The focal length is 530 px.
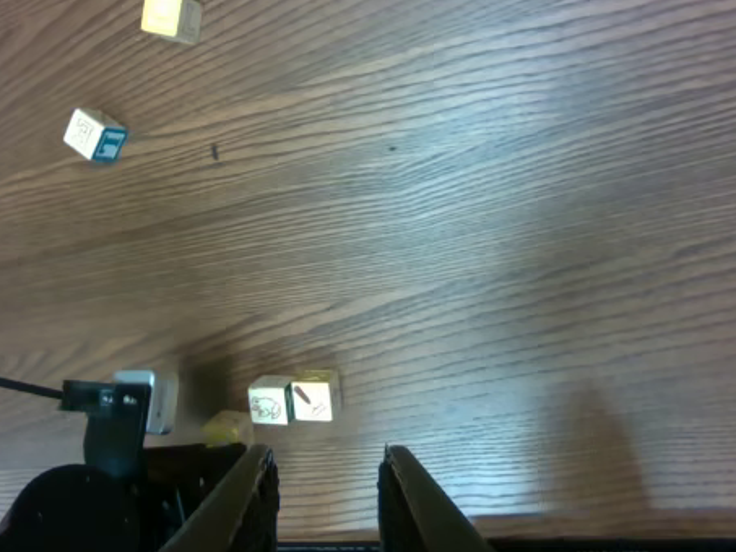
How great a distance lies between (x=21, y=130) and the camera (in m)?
0.446

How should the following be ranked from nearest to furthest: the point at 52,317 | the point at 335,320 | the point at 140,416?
1. the point at 140,416
2. the point at 335,320
3. the point at 52,317

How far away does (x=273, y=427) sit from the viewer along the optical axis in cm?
44.1

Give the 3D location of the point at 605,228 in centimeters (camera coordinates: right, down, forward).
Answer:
(15.4, -3.1, 35.6)

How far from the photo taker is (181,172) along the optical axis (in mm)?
419

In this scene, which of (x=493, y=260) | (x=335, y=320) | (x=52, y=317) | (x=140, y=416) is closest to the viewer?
(x=140, y=416)

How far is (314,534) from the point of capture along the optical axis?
450 mm

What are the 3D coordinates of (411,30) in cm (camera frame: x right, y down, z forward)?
(2.9, -16.7, 36.1)

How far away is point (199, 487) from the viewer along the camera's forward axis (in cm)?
32.7

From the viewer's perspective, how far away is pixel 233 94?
39.7cm

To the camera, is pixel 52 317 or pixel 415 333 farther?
pixel 52 317

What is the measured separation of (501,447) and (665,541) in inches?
4.66

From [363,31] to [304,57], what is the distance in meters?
0.046

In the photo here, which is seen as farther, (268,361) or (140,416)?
(268,361)

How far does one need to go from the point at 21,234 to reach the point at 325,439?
33.8 cm

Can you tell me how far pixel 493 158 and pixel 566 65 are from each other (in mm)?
71

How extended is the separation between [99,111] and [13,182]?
0.120 metres

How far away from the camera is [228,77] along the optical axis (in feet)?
1.297

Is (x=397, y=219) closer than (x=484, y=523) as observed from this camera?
Yes

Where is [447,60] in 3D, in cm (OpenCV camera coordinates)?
(5.3, -14.4, 35.9)

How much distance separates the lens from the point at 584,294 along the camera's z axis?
0.367m

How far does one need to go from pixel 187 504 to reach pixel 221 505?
0.950 feet

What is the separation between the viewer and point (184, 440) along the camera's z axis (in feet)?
1.523
